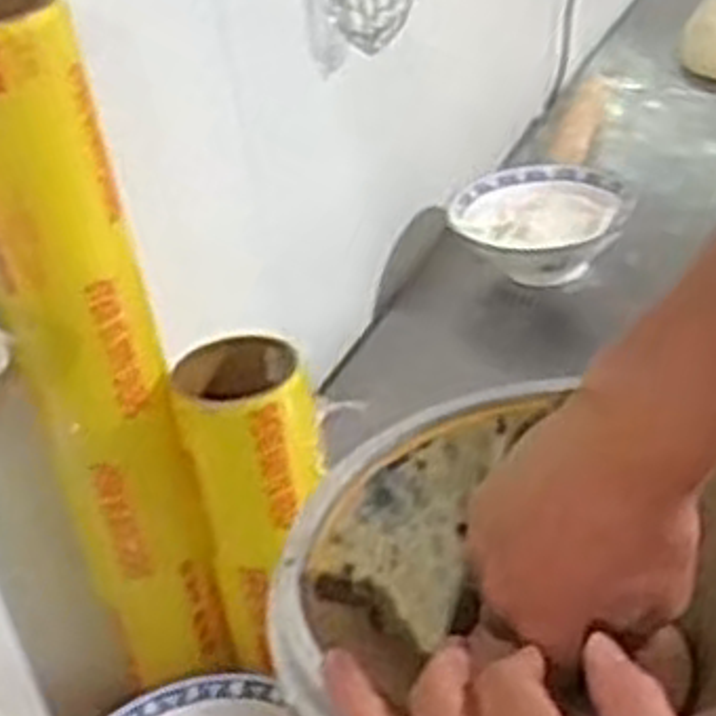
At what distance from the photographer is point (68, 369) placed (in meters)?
0.89

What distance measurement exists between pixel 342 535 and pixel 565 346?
828 mm

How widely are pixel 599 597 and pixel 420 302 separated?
892mm

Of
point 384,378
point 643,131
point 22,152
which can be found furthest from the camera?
point 643,131

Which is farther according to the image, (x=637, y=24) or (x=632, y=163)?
(x=637, y=24)

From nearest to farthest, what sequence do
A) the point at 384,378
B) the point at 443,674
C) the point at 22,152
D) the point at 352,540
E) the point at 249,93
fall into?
the point at 443,674
the point at 352,540
the point at 22,152
the point at 384,378
the point at 249,93

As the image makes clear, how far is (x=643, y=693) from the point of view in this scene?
458 millimetres

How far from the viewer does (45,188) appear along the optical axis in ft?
2.70

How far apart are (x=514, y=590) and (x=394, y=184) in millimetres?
1374

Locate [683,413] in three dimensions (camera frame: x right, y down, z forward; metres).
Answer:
(0.113, 0.019, 0.470)

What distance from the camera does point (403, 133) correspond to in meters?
1.86

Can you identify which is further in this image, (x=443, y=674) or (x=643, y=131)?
(x=643, y=131)

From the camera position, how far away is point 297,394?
88.3 centimetres

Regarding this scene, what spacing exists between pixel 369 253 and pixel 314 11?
52.2 centimetres

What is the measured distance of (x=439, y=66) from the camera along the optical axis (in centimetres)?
183.2

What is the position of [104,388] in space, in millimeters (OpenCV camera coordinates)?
(-162, 20, 892)

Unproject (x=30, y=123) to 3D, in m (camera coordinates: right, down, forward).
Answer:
(-0.186, -0.134, 0.800)

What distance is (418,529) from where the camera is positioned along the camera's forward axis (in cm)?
62.5

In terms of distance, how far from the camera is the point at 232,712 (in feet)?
3.12

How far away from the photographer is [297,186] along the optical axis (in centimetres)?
163.8

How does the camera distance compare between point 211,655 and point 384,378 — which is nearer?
point 211,655

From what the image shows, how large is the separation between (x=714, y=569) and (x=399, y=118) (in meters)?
1.32

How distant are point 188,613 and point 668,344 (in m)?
0.61
